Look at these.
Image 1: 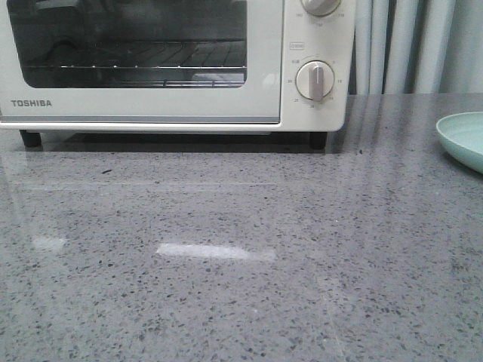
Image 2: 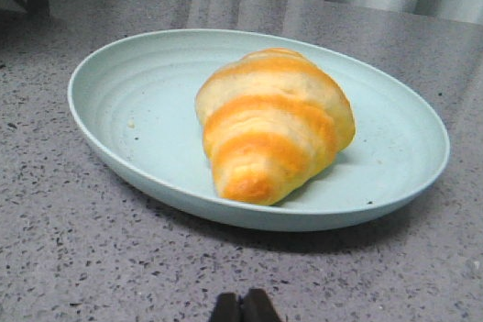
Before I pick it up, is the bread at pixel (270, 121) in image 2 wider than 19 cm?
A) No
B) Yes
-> A)
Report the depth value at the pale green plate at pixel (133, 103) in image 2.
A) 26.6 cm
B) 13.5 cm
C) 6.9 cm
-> A)
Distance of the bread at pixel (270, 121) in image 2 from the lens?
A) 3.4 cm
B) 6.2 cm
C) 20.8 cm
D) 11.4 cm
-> C)
